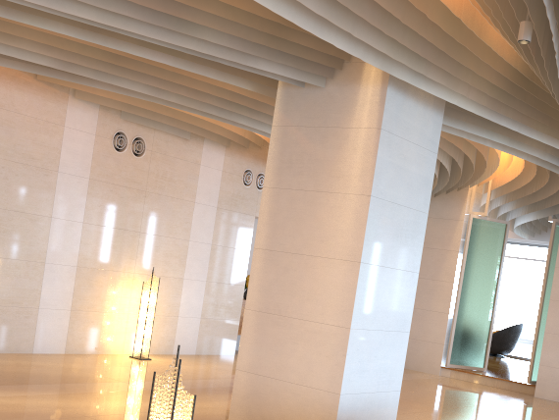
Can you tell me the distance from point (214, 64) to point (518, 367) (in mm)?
14693

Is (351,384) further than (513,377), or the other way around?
(513,377)

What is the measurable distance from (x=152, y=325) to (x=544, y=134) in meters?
6.57

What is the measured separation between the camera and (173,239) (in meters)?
14.3

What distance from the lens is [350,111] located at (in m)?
8.42

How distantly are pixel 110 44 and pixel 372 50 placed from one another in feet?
8.08

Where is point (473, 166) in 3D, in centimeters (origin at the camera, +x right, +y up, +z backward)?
(330, 73, -1517)

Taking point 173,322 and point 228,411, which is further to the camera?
point 173,322

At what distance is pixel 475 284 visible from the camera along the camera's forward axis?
18.2 m

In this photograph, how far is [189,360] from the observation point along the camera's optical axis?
1405cm

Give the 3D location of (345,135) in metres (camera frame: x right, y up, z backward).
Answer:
(0.63, 0.70, -8.42)

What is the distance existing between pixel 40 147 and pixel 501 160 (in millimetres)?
8567

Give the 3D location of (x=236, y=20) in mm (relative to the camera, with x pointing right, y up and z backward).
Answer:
(-372, 1621, -7666)

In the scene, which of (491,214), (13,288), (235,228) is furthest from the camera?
(491,214)

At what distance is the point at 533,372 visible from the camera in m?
17.0

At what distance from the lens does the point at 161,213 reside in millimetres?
14042

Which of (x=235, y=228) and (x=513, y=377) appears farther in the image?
(x=513, y=377)

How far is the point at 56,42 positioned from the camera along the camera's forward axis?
9.27 m

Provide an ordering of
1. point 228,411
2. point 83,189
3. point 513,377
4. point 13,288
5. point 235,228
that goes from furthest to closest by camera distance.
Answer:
point 513,377
point 235,228
point 83,189
point 13,288
point 228,411

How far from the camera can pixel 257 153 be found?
16.0 m

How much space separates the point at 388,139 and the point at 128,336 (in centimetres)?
683

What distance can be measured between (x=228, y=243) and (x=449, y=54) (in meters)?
8.34

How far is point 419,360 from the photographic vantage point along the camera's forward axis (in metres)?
18.3
